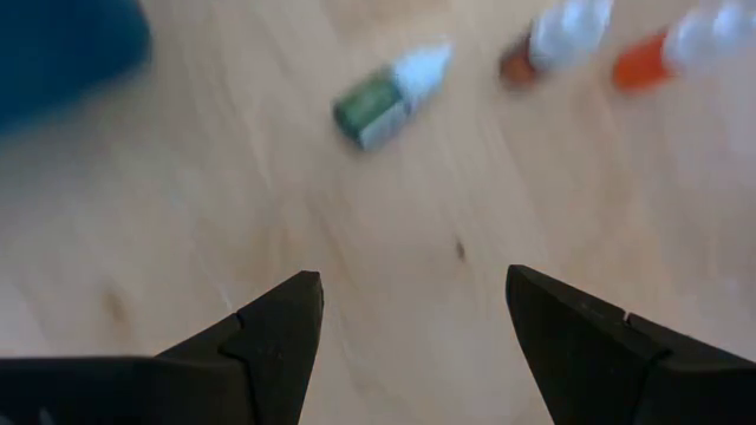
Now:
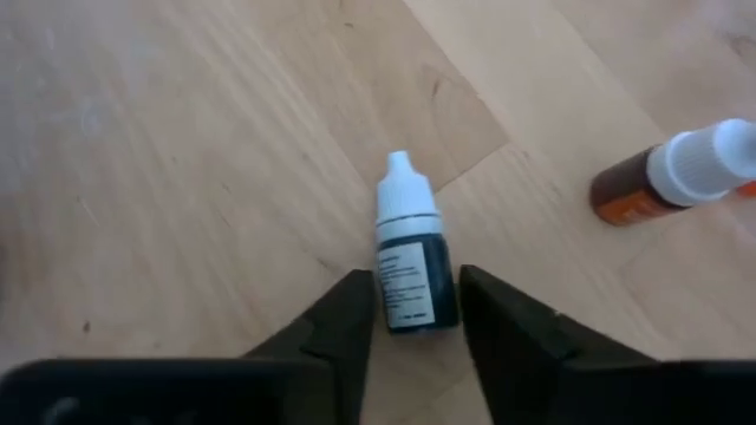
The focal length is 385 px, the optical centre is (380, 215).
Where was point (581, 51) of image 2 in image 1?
out of view
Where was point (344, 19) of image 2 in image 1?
out of view
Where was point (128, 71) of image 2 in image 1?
out of view
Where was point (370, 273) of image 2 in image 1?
on the gripper
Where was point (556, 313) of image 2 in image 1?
on the gripper
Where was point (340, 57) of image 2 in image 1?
out of view
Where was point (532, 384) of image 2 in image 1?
on the gripper
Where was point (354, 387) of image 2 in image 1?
on the gripper
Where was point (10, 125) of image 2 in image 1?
out of view
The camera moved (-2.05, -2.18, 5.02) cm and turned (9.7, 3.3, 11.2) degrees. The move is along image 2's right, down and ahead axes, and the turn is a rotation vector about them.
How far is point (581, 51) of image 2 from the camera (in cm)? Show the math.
In image 1: out of view, so can't triangulate
Estimated depth ≈ 12.1 cm
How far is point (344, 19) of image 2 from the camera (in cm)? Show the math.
In image 1: out of view, so can't triangulate
Estimated depth ≈ 11.2 cm
